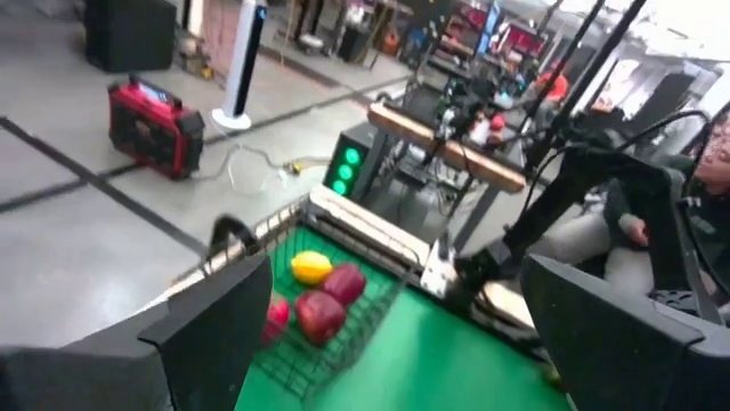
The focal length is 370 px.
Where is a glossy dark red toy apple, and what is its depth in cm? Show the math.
Location: (321, 309)
Endpoints: (299, 297), (335, 333)
Size in pixels = sqrt((335 - 299)^2 + (333 - 297)^2) = 51 px
Actual size: about 7.5 cm
Depth = focal length * actual size / size in pixels = 370 * 7.5 / 51 = 54.4 cm
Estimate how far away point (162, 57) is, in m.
3.17
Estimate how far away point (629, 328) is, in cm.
6.8
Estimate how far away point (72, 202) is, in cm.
170.0
